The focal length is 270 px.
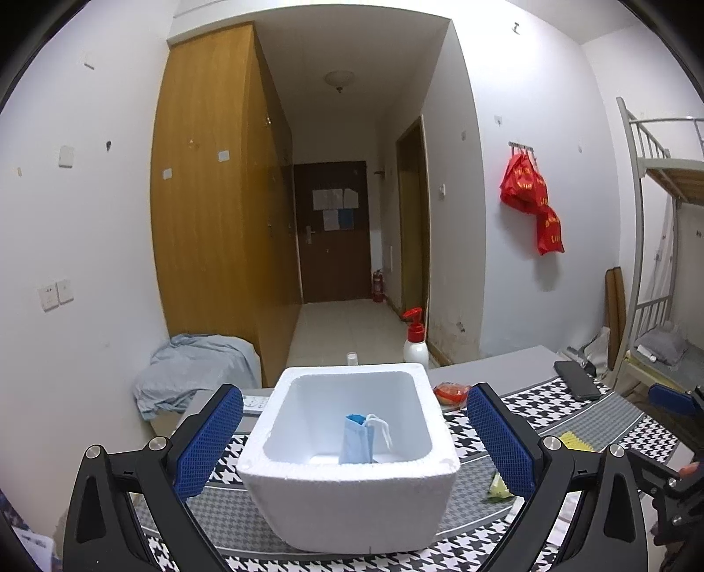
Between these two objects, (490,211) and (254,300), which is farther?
(254,300)

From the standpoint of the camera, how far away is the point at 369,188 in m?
3.635

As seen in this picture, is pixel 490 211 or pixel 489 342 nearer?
pixel 490 211

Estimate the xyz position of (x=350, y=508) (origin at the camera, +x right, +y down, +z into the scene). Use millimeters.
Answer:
(-3, 163, 174)

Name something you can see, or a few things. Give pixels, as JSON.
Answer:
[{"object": "blue pleated face mask", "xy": [357, 443]}]

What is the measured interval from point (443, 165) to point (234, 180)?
53.81 inches

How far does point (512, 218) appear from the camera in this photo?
127.9cm

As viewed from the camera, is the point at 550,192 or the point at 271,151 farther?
the point at 271,151

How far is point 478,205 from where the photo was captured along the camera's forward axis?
1.321 m

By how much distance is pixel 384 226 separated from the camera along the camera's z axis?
3543 millimetres

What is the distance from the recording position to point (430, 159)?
6.003 ft

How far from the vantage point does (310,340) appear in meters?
2.712

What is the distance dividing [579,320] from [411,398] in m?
2.083

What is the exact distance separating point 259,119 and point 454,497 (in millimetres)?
2054

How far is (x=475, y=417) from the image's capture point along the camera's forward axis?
97 millimetres

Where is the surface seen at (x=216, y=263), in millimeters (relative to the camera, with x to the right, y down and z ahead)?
(-729, -228, 1292)

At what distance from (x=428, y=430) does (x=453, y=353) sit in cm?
176.4

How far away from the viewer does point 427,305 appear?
2259mm
